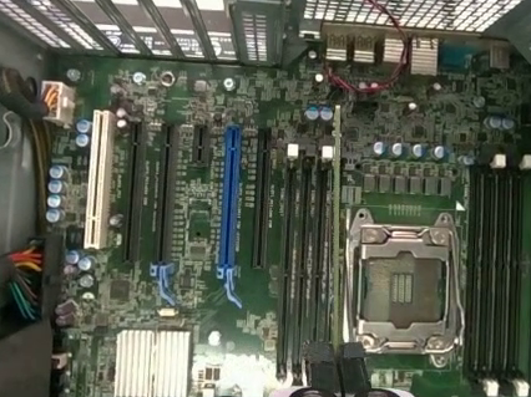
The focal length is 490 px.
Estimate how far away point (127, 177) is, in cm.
31.1
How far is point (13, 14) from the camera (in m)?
0.249
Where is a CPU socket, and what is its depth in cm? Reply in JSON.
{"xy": [404, 300], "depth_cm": 32.3}
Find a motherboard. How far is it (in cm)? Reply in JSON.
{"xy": [252, 213], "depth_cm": 32.0}
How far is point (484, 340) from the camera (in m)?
0.325
